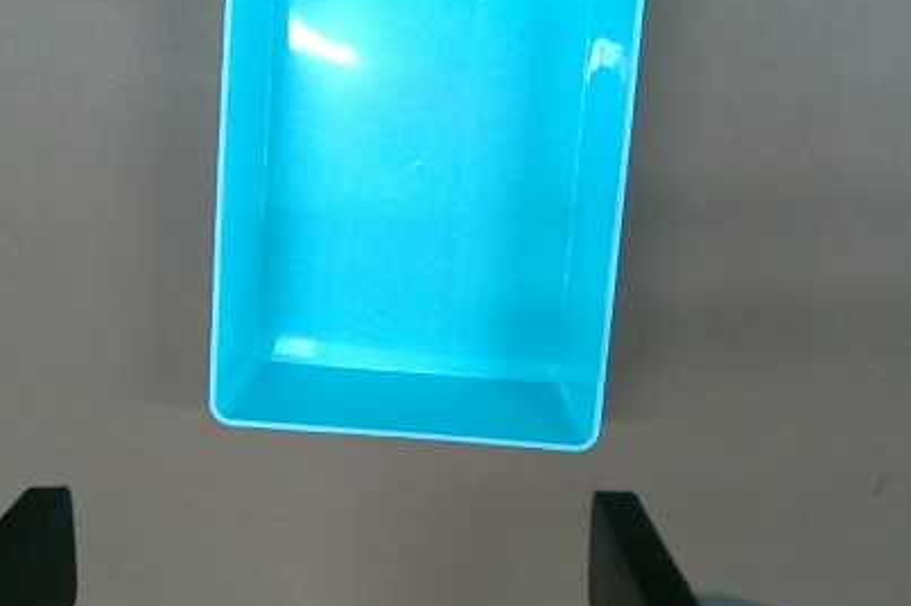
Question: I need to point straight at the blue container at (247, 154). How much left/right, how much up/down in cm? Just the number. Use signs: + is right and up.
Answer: [-8.2, 6.3]

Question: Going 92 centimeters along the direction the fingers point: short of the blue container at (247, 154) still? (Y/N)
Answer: N

